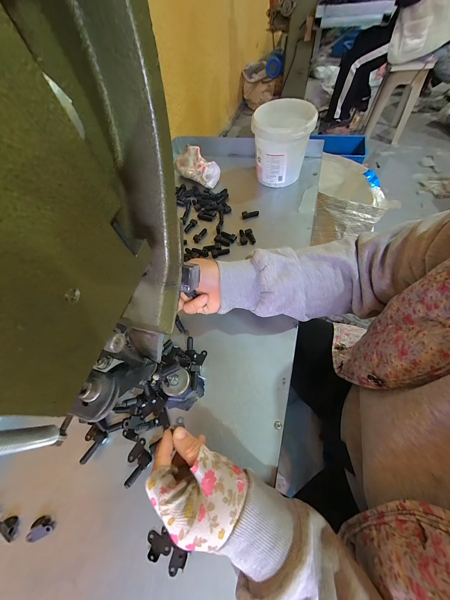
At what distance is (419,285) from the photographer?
220mm

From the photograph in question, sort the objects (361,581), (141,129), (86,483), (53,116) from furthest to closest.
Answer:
(86,483)
(361,581)
(141,129)
(53,116)

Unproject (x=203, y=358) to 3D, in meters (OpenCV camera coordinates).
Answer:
(-0.033, 0.090, 0.331)

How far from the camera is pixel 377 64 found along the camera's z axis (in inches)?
63.61

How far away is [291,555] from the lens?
0.184 m

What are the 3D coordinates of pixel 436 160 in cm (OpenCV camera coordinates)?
(163.7, -108.1, 167.3)

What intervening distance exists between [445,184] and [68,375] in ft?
7.830

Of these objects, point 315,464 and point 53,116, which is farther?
point 315,464

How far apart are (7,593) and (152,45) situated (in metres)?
0.501

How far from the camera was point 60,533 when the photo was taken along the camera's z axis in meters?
0.253

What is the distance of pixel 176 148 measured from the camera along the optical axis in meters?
0.606

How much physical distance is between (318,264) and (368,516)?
0.282 meters

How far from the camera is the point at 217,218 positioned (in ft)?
1.555

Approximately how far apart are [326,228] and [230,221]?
0.376 meters

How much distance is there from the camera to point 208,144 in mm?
576

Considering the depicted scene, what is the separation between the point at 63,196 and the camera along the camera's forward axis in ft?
0.250

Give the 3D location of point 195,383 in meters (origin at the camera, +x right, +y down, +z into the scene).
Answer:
(-0.041, 0.118, 0.307)

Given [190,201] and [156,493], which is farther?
[190,201]

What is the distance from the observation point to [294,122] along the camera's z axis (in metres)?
0.468

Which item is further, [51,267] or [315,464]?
[315,464]

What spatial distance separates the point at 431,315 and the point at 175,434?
28.3 cm

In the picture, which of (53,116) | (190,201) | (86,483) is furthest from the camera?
(190,201)
